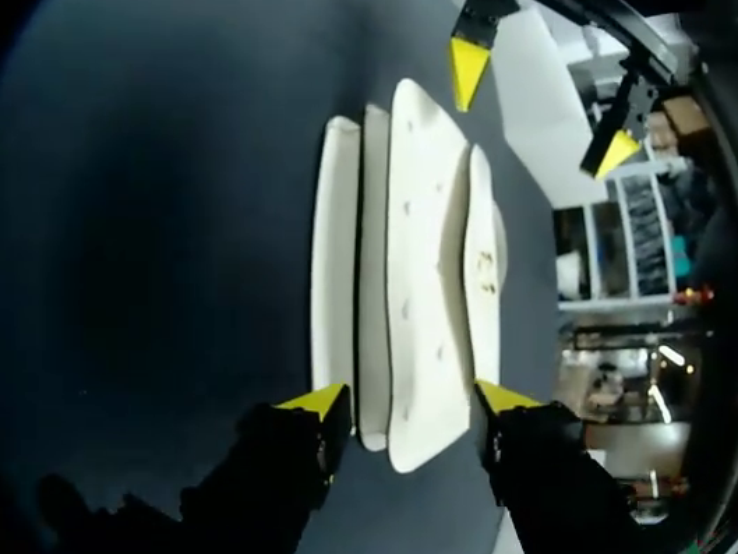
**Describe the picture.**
Black grippers with yellow tips surround a white, folded-looking item on a dark surface, with cluttered shelves in the background.

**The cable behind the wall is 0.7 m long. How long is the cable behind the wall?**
The cable behind the wall is 0.7 m long.

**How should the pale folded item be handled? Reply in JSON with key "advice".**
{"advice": "Grip it gently by an edge and avoid creasing or crushing it."}

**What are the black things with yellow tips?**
Robot grippers

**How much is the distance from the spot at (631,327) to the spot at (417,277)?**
115.6 in

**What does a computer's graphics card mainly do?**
Renders images for display

